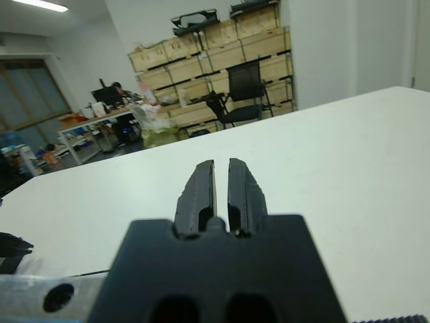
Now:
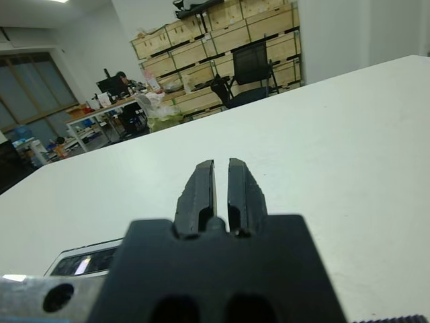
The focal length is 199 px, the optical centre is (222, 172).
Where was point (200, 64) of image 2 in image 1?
[196, 79]
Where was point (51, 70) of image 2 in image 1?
[45, 77]
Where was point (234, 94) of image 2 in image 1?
[229, 110]
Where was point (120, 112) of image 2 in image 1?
[114, 121]
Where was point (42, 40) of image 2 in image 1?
[38, 47]
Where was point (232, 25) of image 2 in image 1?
[228, 44]
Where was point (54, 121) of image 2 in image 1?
[45, 128]
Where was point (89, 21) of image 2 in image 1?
[87, 32]
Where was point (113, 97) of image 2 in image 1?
[108, 107]
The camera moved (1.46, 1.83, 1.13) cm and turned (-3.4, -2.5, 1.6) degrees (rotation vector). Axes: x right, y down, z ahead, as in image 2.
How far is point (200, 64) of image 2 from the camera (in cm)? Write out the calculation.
Match in image 1: (196, 79)
Lens distortion: small
Without the rotation = (196, 79) rotated by (3.4, 2.5, -1.6) degrees = (201, 65)
Shift in x = 201 - 200 = 1 px, too small to triangulate
Depth by eye ≈ 285.1 cm
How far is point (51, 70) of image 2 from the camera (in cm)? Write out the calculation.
Match in image 1: (45, 77)
Lens distortion: small
Without the rotation = (45, 77) rotated by (3.4, 2.5, -1.6) degrees = (52, 71)
Shift in x = 52 - 51 = 1 px, too small to triangulate
Depth by eye ≈ 437.4 cm
